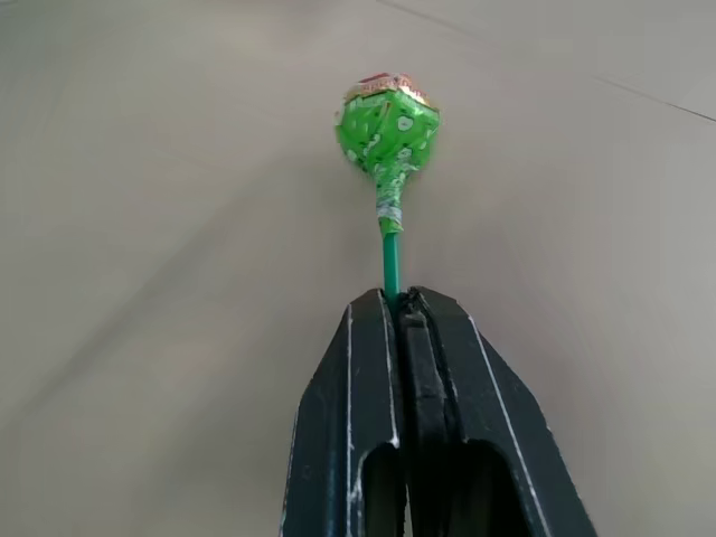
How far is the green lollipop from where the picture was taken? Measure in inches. 4 inches
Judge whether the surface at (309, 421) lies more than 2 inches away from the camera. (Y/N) Y
